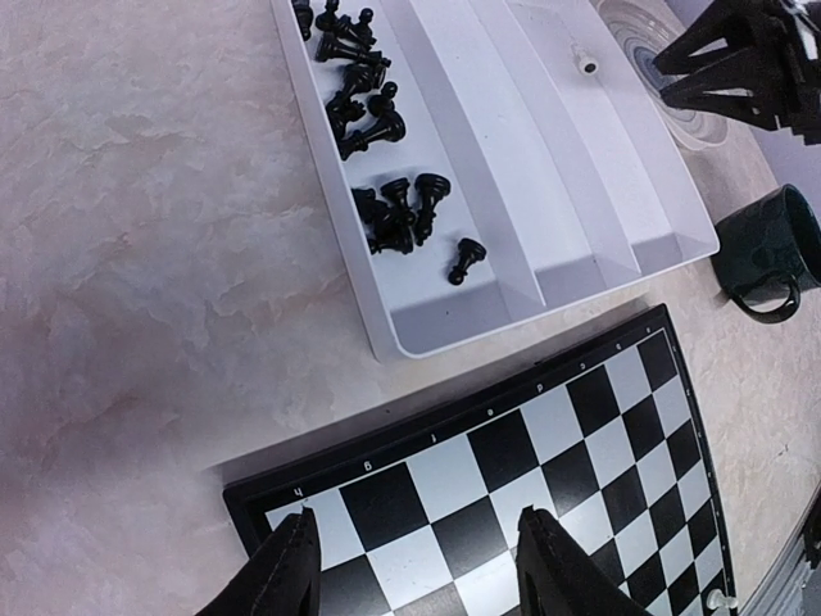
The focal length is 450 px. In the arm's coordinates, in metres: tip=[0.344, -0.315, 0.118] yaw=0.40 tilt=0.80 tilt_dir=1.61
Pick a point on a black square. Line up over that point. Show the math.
Black square: at (382, 503)
Spot straight below the gripper: (341, 490)
Gap right in the image ≈ 0.018 m
Gap up in the image ≈ -0.006 m
Image right, in the arm's axes = (cos(yaw), sin(yaw)) = (cos(0.40), sin(0.40)) = (0.921, 0.389)
Image up, in the arm's axes = (-sin(yaw), cos(yaw)) = (-0.389, 0.921)
Move = gap right * image right + gap up * image up = 0.018 * (0.921, 0.389) + (-0.006) * (-0.389, 0.921) = (0.019, 0.001) m
New position = tip + move = (0.344, -0.315) + (0.019, 0.001) = (0.363, -0.314) m
Distance to move = sqrt(0.019^2 + 0.001^2) = 0.019 m
Lined up before moving (within 0.02 m)? 0.019 < 0.02, so yes
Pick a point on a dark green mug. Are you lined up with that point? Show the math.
Dark green mug: at (767, 262)
Spot straight below the gripper: (341, 490)
Gap right in the image ≈ 0.312 m
Gap up in the image ≈ 0.129 m
Image right, in the arm's axes = (cos(yaw), sin(yaw)) = (cos(0.40), sin(0.40)) = (0.921, 0.389)
Image up, in the arm's axes = (-sin(yaw), cos(yaw)) = (-0.389, 0.921)
Move = gap right * image right + gap up * image up = 0.312 * (0.921, 0.389) + 0.129 * (-0.389, 0.921) = (0.237, 0.240) m
New position = tip + move = (0.344, -0.315) + (0.237, 0.240) = (0.581, -0.075) m
Distance to move = sqrt(0.237^2 + 0.240^2) = 0.337 m
Lined up (within 0.02 m)? 0.337 >= 0.02, so no
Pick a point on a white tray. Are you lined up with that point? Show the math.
White tray: at (559, 159)
Spot straight below the gripper: (341, 490)
Gap right in the image ≈ 0.140 m
Gap up in the image ≈ 0.194 m
Image right, in the arm's axes = (cos(yaw), sin(yaw)) = (cos(0.40), sin(0.40)) = (0.921, 0.389)
Image up, in the arm's axes = (-sin(yaw), cos(yaw)) = (-0.389, 0.921)
Move = gap right * image right + gap up * image up = 0.140 * (0.921, 0.389) + 0.194 * (-0.389, 0.921) = (0.053, 0.233) m
New position = tip + move = (0.344, -0.315) + (0.053, 0.233) = (0.397, -0.082) m
Distance to move = sqrt(0.053^2 + 0.233^2) = 0.239 m
Lined up (within 0.02 m)? 0.239 >= 0.02, so no
